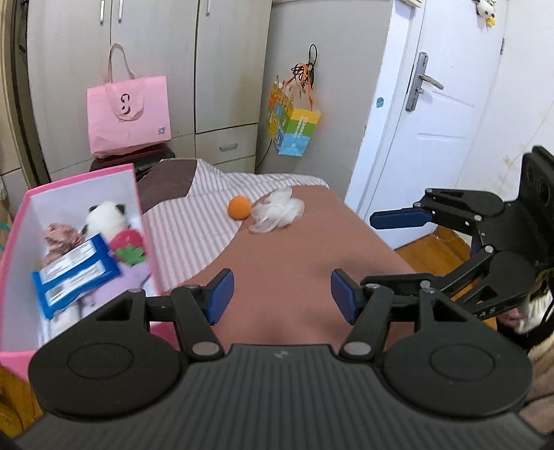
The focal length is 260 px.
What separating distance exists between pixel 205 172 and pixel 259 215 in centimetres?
23.5

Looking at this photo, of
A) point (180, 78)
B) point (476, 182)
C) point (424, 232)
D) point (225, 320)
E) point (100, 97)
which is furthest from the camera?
point (424, 232)

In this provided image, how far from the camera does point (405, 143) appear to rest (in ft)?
2.641

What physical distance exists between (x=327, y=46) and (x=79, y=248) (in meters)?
0.857

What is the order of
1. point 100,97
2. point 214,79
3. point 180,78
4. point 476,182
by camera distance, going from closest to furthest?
point 100,97 < point 180,78 < point 214,79 < point 476,182

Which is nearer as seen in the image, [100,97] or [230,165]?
[100,97]

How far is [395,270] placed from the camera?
1.245 feet

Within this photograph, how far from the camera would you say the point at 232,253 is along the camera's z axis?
372 mm

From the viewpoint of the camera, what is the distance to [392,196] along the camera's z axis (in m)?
0.960

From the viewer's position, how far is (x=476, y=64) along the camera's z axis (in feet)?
2.315

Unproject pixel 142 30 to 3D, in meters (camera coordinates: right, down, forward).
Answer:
(-0.492, -0.657, 0.643)

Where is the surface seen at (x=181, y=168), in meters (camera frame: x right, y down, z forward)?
(-0.234, -0.111, 0.577)

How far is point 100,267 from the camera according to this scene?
0.242 meters

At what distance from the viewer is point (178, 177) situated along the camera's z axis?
55.1 centimetres

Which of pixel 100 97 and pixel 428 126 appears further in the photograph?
pixel 428 126

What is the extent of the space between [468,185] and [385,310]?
1.518 metres

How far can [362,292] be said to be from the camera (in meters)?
0.101

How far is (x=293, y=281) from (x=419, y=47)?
0.744m

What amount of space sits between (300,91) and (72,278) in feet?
2.694

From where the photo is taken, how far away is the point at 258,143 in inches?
51.53

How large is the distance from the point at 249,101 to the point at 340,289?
44.21 inches

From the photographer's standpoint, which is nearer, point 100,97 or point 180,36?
point 100,97

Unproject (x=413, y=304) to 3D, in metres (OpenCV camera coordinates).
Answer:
(0.050, 0.034, 0.084)
